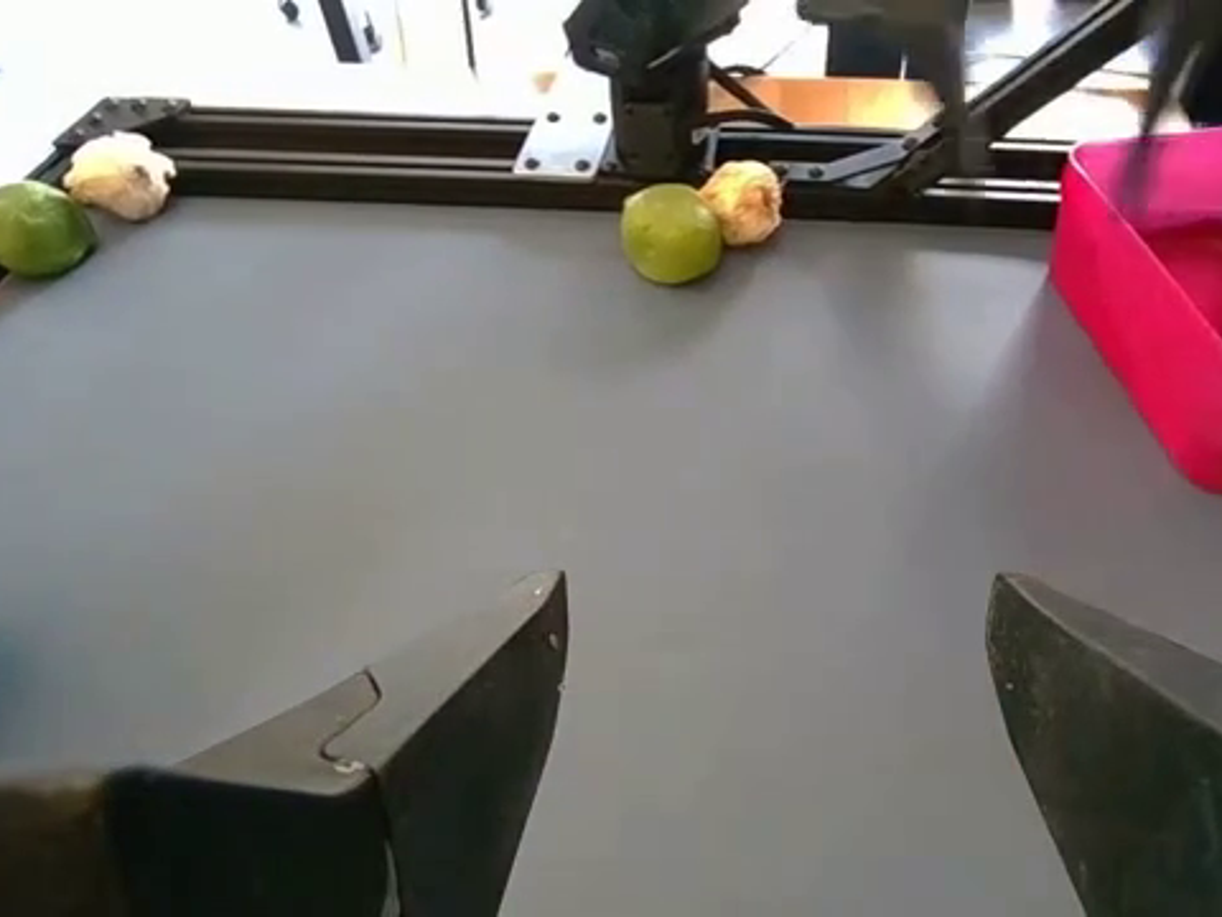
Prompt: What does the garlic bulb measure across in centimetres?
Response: 4.1 cm

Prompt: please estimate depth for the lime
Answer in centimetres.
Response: 42.6 cm

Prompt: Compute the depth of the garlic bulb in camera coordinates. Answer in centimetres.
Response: 43.9 cm

